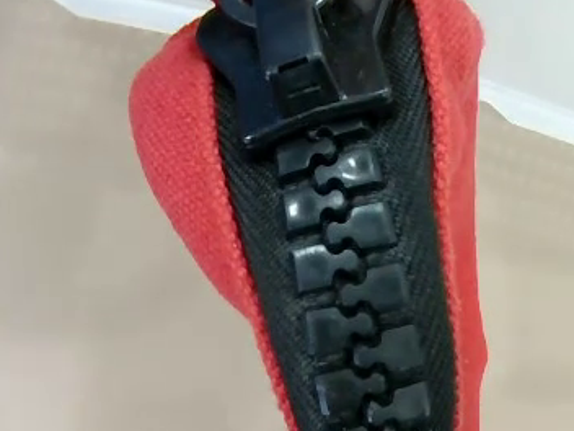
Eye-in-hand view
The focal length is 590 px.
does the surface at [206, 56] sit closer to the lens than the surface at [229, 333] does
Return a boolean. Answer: true
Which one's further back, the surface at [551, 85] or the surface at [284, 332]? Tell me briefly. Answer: The surface at [551, 85] is farther.
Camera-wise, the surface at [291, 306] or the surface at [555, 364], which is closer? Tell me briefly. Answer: Going with the surface at [291, 306].
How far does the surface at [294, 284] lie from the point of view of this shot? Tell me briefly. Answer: It's roughly 3.0 in from the lens.
